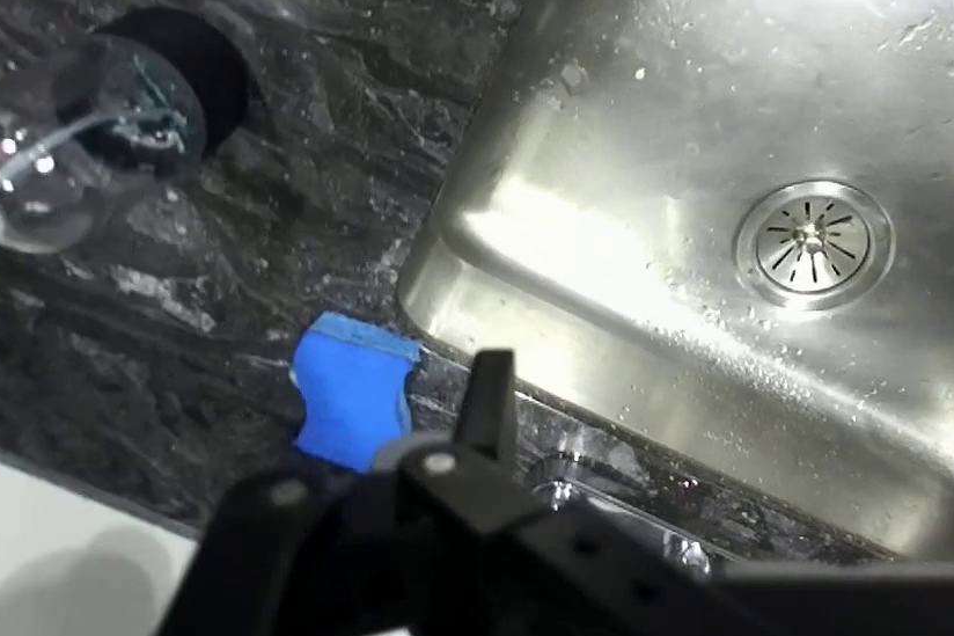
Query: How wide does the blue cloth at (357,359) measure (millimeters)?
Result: Somewhere near 80 millimeters.
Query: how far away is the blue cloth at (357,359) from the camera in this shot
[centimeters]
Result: 53.2 centimeters, roughly.
